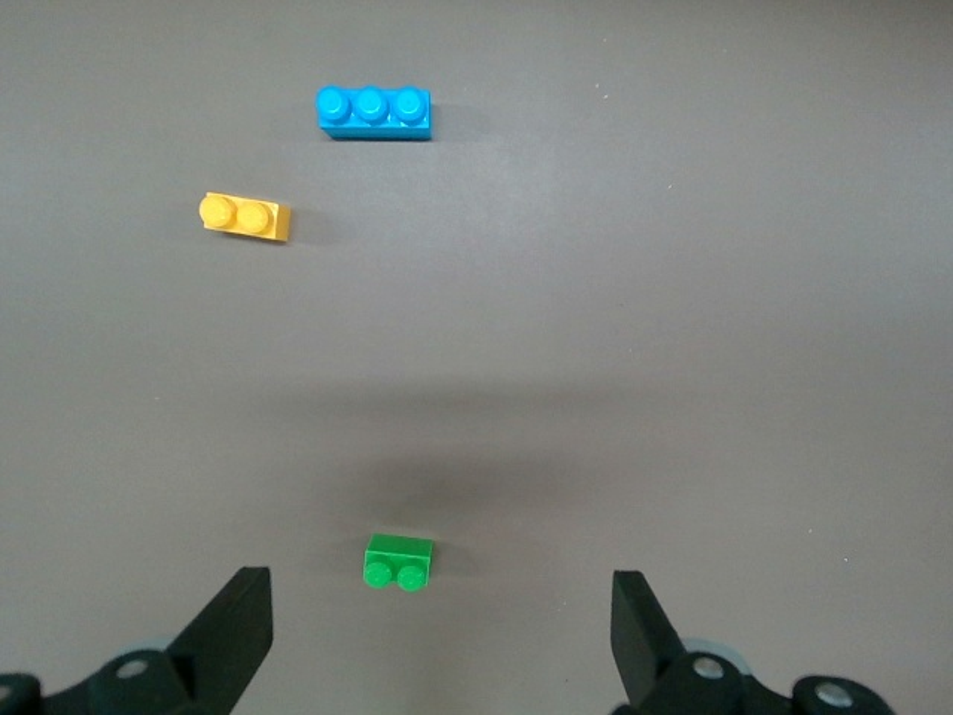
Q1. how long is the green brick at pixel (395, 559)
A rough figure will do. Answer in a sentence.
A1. In the real world, the longest dimension of the green brick at pixel (395, 559) is about 62 mm.

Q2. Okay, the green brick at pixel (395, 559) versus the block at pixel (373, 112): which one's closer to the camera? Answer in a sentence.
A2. The green brick at pixel (395, 559) and the block at pixel (373, 112) differ in depth, and the closer of them is the block.

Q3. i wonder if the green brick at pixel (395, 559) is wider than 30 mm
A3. Yep.

